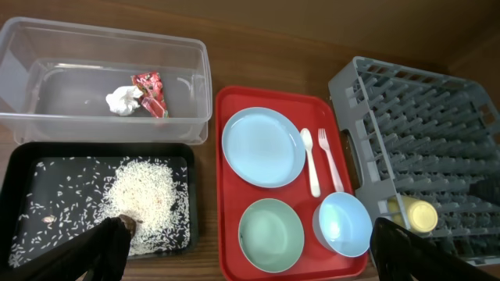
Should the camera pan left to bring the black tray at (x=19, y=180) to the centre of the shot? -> yes
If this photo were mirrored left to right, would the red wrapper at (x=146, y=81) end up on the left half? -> no
